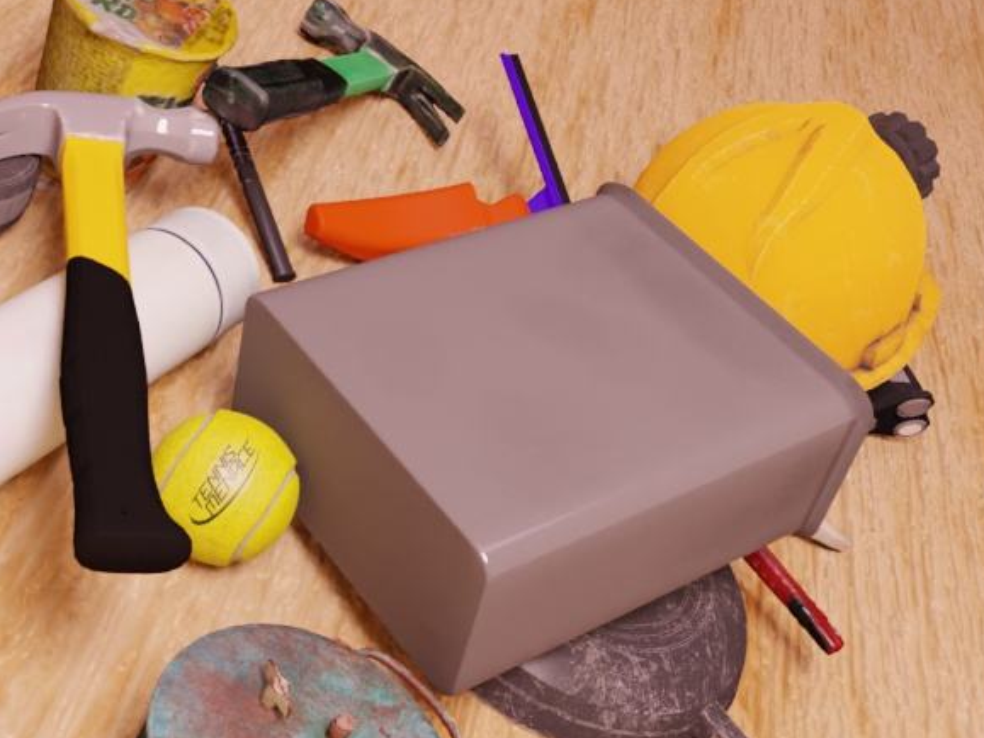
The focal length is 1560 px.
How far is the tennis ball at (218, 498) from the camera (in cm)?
67.0
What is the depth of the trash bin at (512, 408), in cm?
71.4
